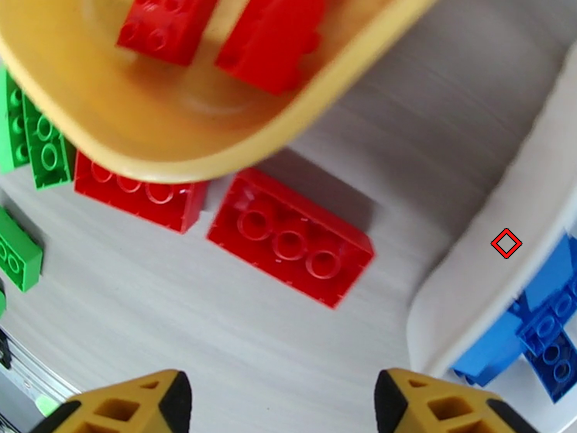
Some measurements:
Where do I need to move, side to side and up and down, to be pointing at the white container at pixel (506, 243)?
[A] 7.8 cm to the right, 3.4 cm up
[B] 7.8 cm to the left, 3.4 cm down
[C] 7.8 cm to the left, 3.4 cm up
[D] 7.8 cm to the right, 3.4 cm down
A

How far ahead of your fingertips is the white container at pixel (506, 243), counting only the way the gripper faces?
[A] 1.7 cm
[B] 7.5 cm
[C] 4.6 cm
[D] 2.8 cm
D

